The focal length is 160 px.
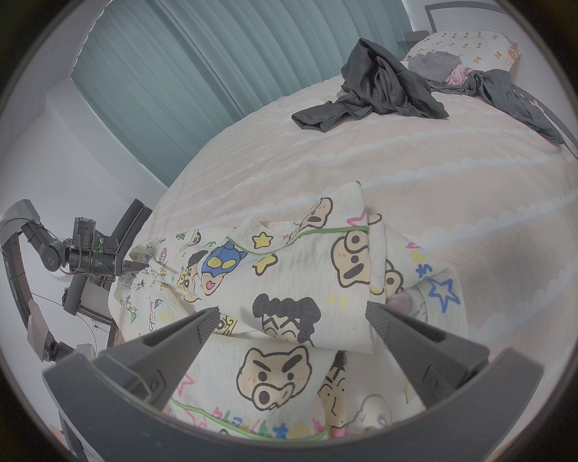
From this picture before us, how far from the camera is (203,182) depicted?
44.0 centimetres

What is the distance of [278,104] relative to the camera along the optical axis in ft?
2.44

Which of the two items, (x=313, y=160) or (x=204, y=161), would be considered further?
(x=204, y=161)

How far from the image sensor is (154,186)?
1.75m

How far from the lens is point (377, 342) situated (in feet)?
0.26

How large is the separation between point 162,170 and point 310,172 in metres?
2.50

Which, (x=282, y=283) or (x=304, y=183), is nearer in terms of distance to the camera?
(x=282, y=283)

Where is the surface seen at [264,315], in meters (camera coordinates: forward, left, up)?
(0.099, 0.017, -0.058)

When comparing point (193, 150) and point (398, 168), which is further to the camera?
point (193, 150)

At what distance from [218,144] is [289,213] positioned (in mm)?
866

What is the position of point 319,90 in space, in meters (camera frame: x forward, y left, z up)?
(0.568, -0.142, 0.661)

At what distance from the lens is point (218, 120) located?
50.10 inches

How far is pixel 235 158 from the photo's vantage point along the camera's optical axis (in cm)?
42.0

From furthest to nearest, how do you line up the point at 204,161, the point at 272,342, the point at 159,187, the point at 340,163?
the point at 159,187
the point at 204,161
the point at 340,163
the point at 272,342

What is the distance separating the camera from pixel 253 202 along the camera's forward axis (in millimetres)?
228

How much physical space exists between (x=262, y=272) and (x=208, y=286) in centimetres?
5.9

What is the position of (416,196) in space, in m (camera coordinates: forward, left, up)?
(0.121, -0.122, 0.034)

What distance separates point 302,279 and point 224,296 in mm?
67

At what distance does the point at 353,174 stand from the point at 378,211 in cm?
6.4

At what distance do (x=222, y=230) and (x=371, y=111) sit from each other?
0.36 m

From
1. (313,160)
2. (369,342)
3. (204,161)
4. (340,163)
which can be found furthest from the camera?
(204,161)

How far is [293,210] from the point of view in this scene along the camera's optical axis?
183 millimetres

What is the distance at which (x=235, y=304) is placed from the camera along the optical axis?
0.11m
